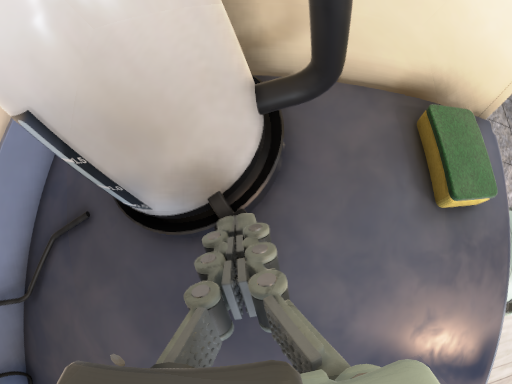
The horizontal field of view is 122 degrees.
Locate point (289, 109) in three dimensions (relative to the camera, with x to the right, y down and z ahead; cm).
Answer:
(3.3, -8.2, 22.8)

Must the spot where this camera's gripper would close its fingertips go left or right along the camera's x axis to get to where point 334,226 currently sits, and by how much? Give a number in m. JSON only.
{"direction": "right", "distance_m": 0.075}

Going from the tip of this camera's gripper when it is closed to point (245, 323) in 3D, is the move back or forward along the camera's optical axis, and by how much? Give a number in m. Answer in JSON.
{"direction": "forward", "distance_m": 0.030}

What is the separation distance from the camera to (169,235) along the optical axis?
0.191 m

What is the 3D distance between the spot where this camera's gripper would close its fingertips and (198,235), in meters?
0.061

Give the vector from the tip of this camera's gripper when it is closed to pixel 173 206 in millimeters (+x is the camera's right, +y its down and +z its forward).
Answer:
(-47, -20, 14)

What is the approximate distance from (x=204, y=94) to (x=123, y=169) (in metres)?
0.055

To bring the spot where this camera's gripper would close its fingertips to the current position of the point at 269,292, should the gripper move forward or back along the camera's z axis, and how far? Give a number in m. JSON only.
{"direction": "back", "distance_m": 0.066}

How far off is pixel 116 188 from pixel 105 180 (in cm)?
1.1

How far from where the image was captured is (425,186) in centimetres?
18.8

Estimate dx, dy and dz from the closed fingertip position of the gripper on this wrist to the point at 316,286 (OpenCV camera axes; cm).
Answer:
(5.8, 4.5, 3.2)

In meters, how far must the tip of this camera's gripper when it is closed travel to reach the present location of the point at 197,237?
0.069

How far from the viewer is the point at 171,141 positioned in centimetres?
10.9

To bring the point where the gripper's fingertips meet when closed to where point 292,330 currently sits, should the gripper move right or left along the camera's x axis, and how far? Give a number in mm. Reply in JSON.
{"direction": "right", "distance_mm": 21}

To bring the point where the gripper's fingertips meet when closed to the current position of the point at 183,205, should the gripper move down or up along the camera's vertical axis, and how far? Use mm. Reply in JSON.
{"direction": "up", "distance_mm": 21}

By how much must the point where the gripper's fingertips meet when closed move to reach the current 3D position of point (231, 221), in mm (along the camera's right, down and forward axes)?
(-5, -12, 3)

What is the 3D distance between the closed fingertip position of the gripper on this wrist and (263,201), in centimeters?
6.4

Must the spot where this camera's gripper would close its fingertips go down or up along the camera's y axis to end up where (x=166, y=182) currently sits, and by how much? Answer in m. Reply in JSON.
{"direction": "up", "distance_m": 0.036}

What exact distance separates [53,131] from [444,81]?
326 mm

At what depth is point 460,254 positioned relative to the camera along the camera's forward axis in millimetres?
164
